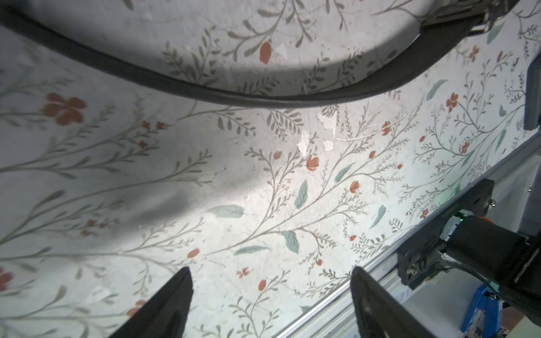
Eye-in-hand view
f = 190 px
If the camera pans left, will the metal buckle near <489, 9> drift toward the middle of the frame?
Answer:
no
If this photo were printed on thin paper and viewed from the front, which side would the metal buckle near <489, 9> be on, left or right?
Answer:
right
